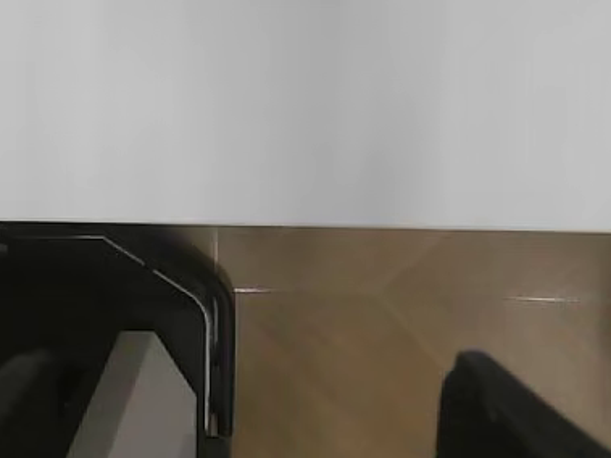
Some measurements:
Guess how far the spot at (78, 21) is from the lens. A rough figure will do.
25 cm.
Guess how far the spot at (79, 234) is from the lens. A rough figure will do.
90 cm.
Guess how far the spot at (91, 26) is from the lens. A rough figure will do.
25 cm.
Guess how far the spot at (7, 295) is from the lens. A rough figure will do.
86 cm.
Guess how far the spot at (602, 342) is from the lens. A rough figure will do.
113 cm.
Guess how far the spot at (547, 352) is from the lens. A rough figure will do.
113 cm.
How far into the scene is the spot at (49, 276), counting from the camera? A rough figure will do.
90 cm.
